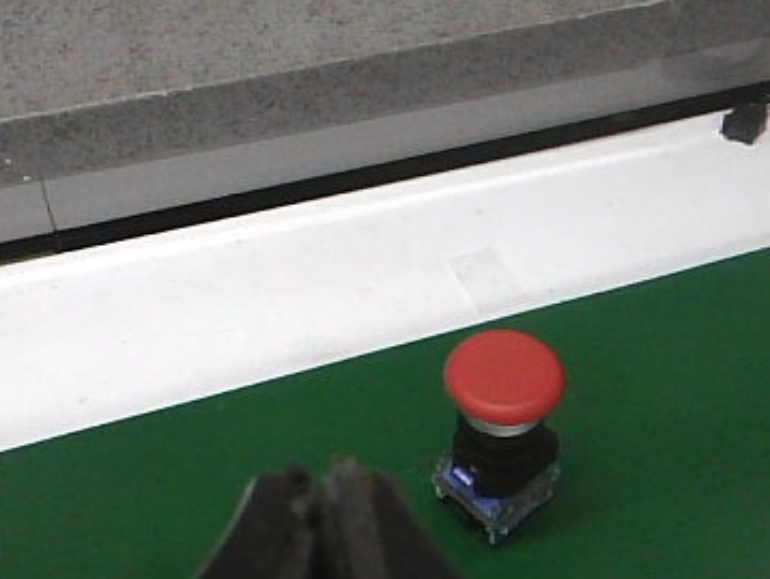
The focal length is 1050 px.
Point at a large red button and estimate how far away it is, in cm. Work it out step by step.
Position in the image: (504, 375)
Opposite edges: (446, 377), (564, 377)
Span in pixels = 564 - 446 = 118 px
True span ≈ 3.8 cm
Distance from the camera = focal length × true span / span in pixels = 1050 × 3.8 / 118 = 33.8 cm
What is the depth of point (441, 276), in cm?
57.6
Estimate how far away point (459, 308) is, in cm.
55.9
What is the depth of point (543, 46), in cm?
59.0
